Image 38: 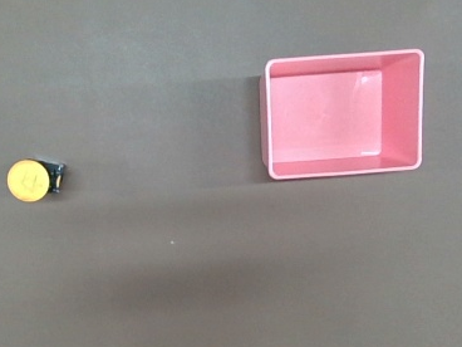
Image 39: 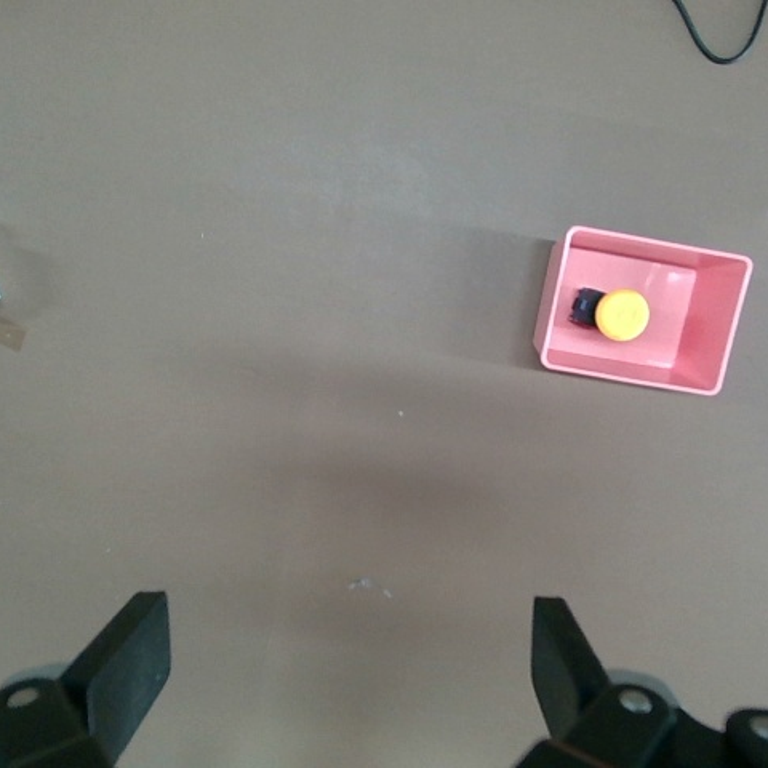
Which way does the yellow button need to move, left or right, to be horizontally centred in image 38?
right
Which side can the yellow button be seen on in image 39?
right
